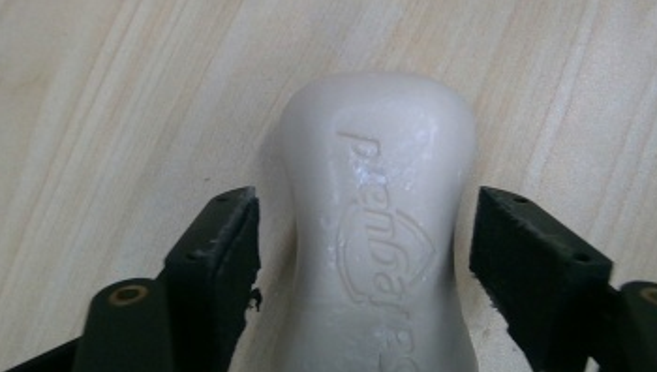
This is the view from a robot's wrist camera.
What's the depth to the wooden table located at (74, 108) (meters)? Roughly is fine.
0.13 m

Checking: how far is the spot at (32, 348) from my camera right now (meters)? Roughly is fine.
0.13 m

